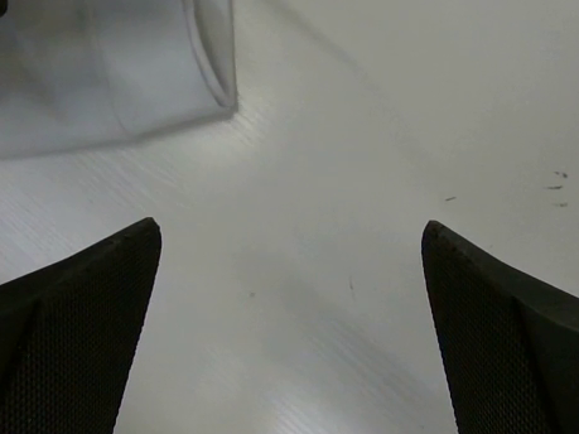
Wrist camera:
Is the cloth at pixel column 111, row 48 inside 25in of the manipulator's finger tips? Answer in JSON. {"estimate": true}
